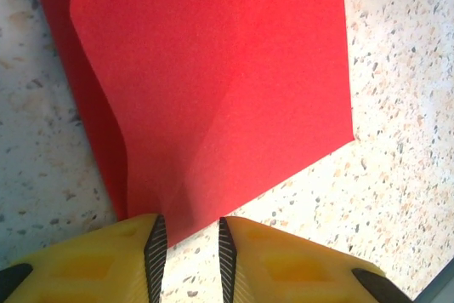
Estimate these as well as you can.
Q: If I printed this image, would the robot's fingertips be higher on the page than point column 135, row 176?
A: No.
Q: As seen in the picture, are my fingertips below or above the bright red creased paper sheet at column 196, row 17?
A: Below.
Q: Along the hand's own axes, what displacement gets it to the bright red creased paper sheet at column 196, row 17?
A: 0.1 cm to the right, 5.5 cm up, 1.9 cm forward.
